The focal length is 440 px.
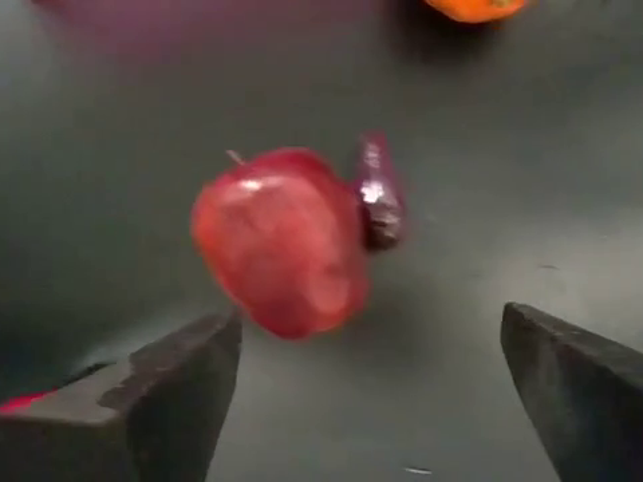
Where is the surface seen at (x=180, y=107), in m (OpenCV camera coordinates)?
(-0.072, -0.068, 0.223)

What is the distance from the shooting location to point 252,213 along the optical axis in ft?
0.510

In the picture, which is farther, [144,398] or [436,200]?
[436,200]

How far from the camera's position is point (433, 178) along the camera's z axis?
0.217m

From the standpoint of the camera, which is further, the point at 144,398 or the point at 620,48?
the point at 620,48

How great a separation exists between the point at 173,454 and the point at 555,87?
234 mm

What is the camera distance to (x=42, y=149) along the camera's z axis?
224mm

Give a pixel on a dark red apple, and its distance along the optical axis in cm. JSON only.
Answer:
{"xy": [284, 241], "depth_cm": 15.6}

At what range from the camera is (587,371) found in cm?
7.3

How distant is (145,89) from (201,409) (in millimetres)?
191

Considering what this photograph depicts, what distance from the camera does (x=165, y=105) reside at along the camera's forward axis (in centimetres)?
22.3

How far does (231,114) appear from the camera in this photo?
22.2 centimetres

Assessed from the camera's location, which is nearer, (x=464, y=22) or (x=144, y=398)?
(x=144, y=398)

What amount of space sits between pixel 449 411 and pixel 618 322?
0.095 metres

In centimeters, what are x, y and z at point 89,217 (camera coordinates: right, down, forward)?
(-11.7, -1.2, 22.1)

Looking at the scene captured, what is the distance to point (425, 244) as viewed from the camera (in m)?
0.215

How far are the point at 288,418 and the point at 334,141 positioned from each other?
0.140 meters

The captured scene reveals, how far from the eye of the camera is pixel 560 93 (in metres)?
0.217
